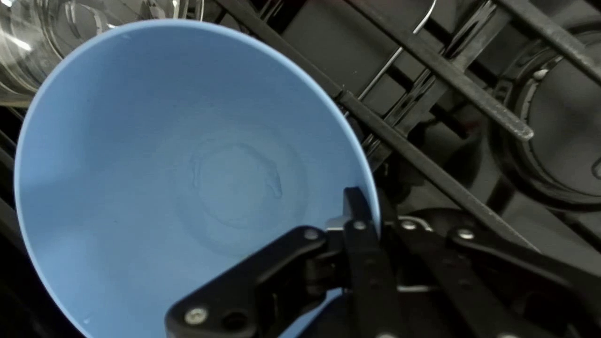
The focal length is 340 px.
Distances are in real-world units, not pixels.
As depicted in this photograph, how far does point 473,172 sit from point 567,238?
0.081 metres

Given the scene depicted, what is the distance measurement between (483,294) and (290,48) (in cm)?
18.5

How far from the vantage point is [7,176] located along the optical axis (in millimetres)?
289

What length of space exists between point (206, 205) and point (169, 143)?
0.154ft

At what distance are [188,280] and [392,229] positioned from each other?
0.141 meters

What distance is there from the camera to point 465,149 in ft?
0.841

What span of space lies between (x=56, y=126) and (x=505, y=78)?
0.272 m

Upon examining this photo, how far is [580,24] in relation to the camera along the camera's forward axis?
230 mm

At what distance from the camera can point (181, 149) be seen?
210 millimetres

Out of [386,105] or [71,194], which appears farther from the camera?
[386,105]

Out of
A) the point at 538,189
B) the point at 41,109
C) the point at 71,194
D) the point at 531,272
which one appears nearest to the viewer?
the point at 531,272

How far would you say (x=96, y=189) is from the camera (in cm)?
19.0

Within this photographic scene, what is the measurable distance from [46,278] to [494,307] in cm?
18.7

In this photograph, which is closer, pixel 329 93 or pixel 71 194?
pixel 71 194

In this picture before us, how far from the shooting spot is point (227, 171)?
0.220 m

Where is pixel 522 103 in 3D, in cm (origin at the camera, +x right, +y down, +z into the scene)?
(15.0, -4.6, 23.5)

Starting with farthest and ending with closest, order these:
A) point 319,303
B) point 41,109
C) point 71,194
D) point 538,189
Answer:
1. point 538,189
2. point 71,194
3. point 41,109
4. point 319,303

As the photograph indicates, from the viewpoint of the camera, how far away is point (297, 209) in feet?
0.700

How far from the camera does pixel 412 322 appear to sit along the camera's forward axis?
8.3 centimetres

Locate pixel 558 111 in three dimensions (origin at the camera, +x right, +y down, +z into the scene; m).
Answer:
(0.169, -0.039, 0.228)

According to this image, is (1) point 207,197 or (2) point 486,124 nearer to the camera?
(1) point 207,197

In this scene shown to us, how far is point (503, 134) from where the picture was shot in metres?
0.248

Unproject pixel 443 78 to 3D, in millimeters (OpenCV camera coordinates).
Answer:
(84, -55, 206)
